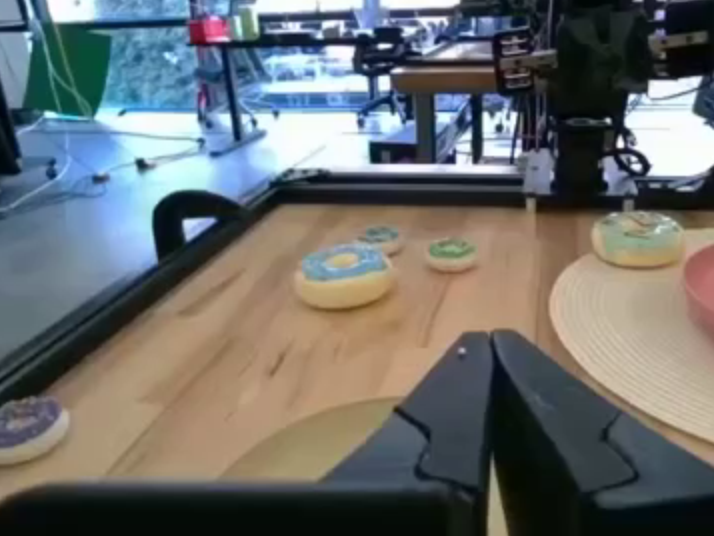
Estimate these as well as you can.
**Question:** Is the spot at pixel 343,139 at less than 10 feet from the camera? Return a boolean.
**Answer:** false

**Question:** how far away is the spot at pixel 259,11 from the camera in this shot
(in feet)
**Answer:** ~14.9 feet

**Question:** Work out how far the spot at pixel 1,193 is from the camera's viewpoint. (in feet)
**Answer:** ~13.6 feet

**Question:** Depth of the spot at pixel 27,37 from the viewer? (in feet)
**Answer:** ~16.6 feet

